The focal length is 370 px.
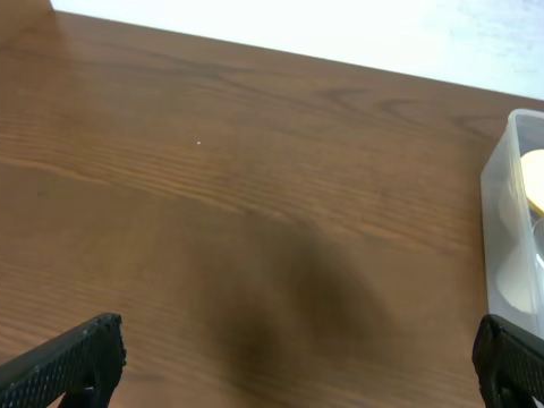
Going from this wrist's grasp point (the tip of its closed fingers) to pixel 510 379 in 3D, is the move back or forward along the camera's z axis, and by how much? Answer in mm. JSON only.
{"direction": "back", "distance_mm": 22}

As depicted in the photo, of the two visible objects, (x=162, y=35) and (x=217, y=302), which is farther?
(x=162, y=35)

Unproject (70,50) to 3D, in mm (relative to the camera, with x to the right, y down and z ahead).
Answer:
(-322, -247, 607)

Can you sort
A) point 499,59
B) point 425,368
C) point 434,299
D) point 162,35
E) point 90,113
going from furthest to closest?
point 162,35
point 499,59
point 90,113
point 434,299
point 425,368

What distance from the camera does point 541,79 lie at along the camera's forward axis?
0.562 meters

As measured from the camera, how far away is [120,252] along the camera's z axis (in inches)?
14.98

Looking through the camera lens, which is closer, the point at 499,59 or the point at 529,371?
the point at 529,371

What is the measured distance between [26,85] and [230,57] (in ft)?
0.988

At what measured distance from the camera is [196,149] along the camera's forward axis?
18.83 inches

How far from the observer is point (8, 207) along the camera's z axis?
0.409 m

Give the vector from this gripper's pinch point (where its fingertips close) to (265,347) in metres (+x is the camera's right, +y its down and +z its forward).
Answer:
(-0.010, 0.093, 0.232)

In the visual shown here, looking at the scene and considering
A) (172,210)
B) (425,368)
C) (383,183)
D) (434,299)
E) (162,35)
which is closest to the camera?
(425,368)

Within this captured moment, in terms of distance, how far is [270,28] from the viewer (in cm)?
61.3

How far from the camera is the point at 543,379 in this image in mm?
64

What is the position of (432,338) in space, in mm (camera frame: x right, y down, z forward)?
(150, 126, 335)

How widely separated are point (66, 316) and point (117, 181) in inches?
6.38

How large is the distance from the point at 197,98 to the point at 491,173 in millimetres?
407

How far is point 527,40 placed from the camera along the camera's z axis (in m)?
0.523

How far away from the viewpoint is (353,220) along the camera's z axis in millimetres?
416

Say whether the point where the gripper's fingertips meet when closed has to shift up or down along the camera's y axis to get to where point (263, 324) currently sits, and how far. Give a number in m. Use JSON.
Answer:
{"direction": "down", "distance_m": 0.077}

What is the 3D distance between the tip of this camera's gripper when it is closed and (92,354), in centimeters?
4.7

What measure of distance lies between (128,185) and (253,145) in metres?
0.160

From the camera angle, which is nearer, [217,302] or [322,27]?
[217,302]

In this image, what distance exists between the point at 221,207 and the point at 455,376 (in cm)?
28.5

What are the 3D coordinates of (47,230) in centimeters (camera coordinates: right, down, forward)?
(-23.2, 2.8, 39.3)

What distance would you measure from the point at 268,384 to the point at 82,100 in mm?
455

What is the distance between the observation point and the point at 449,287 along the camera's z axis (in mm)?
368
